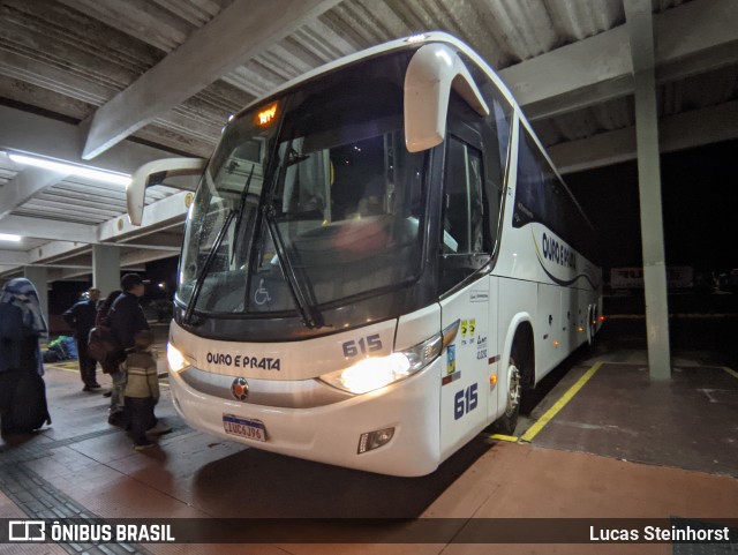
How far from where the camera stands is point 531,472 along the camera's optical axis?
3.44 metres

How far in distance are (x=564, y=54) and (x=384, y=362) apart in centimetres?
671

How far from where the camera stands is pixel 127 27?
5223 millimetres

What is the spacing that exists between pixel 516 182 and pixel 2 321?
19.3 ft

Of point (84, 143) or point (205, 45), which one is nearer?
point (205, 45)

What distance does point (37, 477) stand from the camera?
3.76m

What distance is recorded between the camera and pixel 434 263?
2.62 meters

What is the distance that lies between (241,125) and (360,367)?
256 centimetres

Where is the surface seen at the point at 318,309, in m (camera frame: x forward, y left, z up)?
(2.59, 0.32, -0.21)

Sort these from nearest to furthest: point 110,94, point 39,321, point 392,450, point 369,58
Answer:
point 392,450 → point 369,58 → point 39,321 → point 110,94

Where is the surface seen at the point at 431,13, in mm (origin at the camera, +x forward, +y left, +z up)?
(5605, -868, 3649)

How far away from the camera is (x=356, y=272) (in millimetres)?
2623

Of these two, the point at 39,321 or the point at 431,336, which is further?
the point at 39,321

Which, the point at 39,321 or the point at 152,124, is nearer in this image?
the point at 39,321

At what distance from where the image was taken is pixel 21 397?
4855 mm

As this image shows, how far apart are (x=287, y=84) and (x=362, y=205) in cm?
141

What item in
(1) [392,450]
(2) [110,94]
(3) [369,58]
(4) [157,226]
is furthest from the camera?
(4) [157,226]

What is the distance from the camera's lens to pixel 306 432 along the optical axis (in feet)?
8.36

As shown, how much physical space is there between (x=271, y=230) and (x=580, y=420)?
4151mm

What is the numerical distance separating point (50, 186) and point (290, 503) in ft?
33.1

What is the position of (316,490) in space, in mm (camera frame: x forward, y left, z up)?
(3318, 429, -1745)

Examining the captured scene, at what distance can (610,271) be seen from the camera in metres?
26.1

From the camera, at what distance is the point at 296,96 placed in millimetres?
3322
